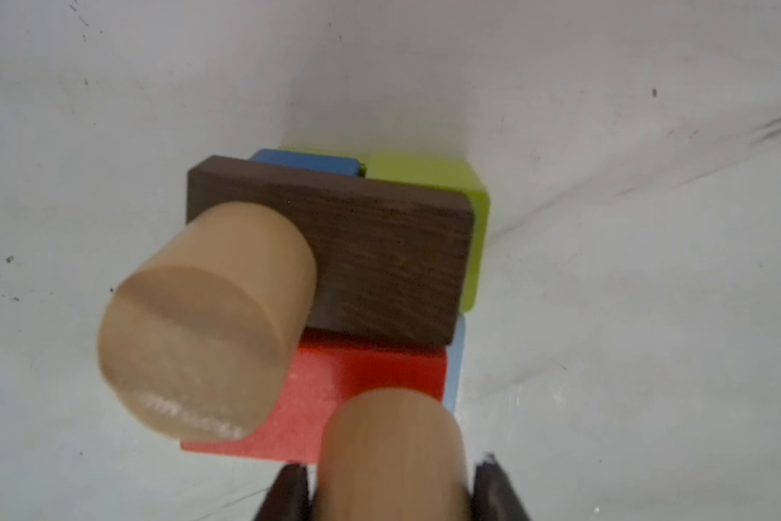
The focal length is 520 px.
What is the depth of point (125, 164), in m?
0.167
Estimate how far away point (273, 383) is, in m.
0.082
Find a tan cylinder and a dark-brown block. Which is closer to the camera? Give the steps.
Tan cylinder: pixel (206, 316), depth ~ 7.9 cm
Dark-brown block: pixel (386, 235), depth ~ 10.7 cm
Comparison: 7.9 < 10.7
Answer: tan cylinder
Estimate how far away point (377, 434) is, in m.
0.092
